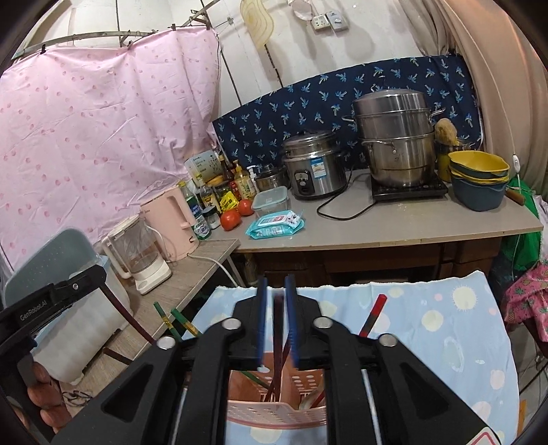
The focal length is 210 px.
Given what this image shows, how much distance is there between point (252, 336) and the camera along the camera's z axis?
2.91 inches

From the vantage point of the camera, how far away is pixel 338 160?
802mm

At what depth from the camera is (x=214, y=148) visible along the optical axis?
122.5 cm

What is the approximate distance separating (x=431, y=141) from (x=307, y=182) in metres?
0.504

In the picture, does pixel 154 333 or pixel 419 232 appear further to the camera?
pixel 419 232

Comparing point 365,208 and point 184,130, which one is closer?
point 365,208

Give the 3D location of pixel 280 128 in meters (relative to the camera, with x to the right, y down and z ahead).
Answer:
(0.025, -0.538, 1.033)

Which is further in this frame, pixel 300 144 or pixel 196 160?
pixel 196 160

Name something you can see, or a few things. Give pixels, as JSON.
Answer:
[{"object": "dark red chopstick", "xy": [278, 329]}]

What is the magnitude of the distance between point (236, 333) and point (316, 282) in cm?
78.3

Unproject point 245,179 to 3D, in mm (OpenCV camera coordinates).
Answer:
(-155, -262, 1065)

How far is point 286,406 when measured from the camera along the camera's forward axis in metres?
0.153

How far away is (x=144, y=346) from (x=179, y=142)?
3.184 ft

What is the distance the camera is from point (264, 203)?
0.827m

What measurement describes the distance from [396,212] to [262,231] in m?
0.443

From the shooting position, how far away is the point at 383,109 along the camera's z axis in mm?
512

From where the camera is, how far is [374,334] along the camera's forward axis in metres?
0.314

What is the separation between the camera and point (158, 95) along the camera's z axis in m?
0.801
